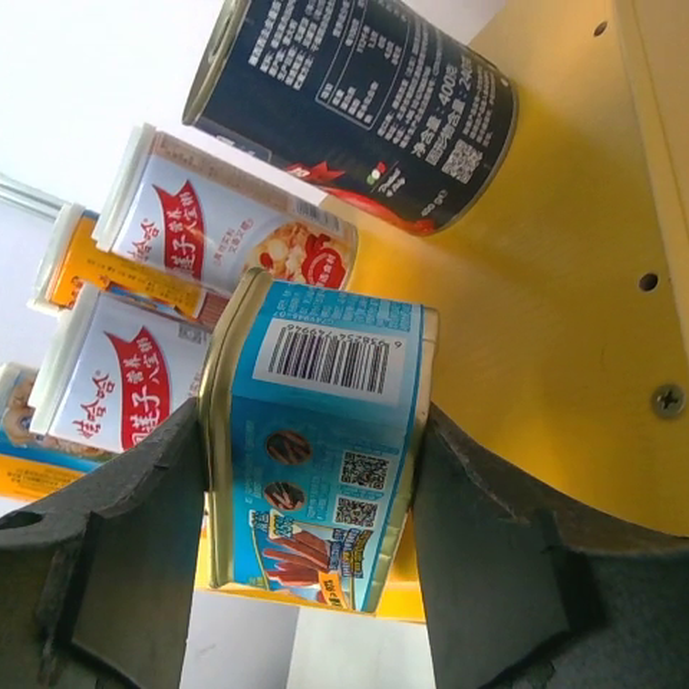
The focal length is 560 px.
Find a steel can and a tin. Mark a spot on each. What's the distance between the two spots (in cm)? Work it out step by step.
Steel can: at (315, 401), depth ~ 11.9 cm
Tin: at (122, 362), depth ~ 21.6 cm
Gap across the image ~ 7.5 cm
Depth gap = 21.6 - 11.9 = 9.7 cm
Total distance = sqrt(gap across the image**2 + depth gap**2) = sqrt(7.5**2 + 9.7**2) = 12.3 cm
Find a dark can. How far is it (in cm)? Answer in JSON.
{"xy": [352, 94], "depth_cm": 18.4}
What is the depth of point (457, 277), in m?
0.210
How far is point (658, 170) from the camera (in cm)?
15.1
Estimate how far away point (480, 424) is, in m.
0.174
